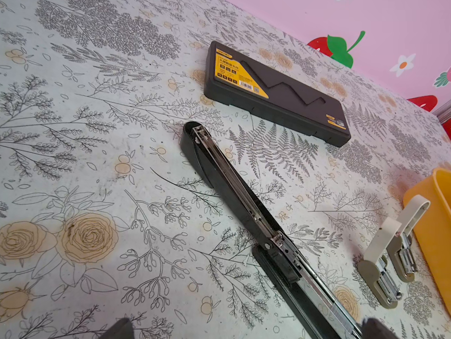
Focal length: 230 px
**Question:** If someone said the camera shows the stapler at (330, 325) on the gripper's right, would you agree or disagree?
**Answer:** agree

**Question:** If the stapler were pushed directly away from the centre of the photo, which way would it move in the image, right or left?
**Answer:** right

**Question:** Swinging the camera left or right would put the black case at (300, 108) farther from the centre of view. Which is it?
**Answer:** left

